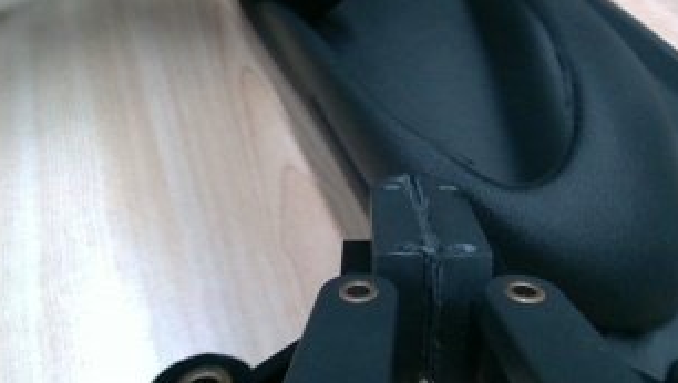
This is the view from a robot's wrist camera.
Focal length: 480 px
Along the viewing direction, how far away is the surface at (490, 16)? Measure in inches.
7.3in.
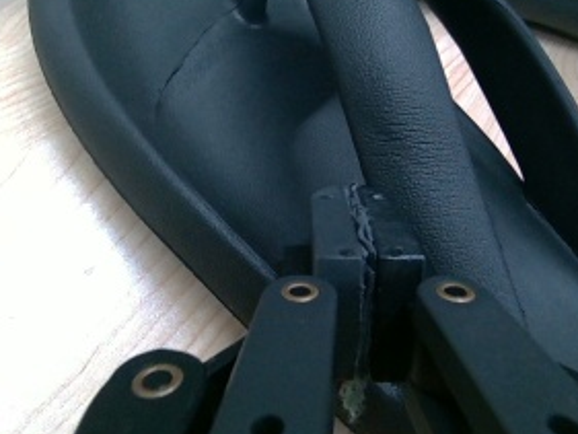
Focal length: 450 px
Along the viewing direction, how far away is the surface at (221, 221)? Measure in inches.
3.8in.
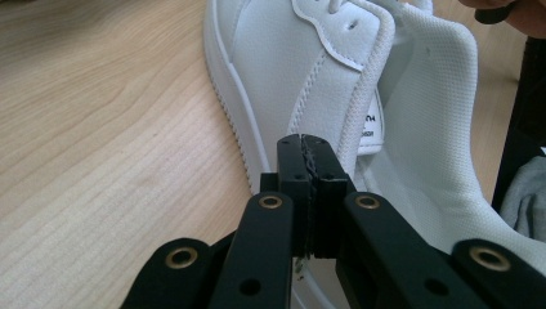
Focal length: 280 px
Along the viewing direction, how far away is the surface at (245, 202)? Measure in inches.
6.4in.
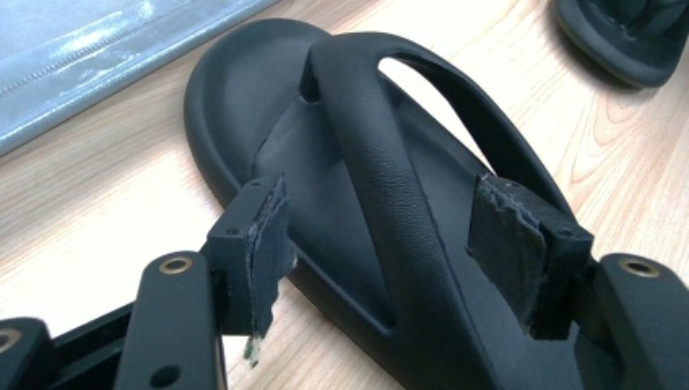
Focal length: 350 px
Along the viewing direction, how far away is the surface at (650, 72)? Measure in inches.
10.3in.
